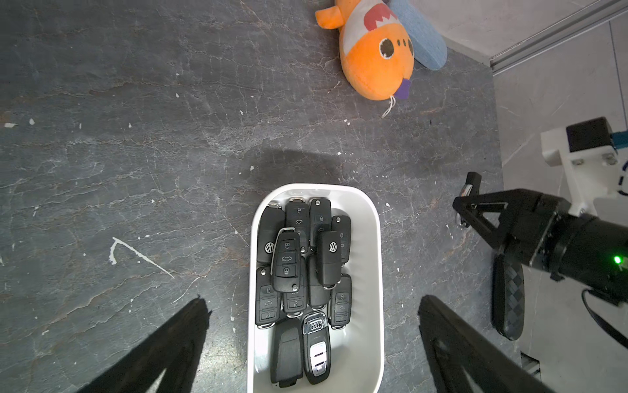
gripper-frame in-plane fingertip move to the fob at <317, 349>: 0.5 cm to the right, then 21.5 cm down.
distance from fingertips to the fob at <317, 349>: 23.9 cm.
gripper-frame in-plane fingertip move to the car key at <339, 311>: 3.5 cm to the right, then 19.0 cm down.
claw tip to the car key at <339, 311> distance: 23.5 cm.
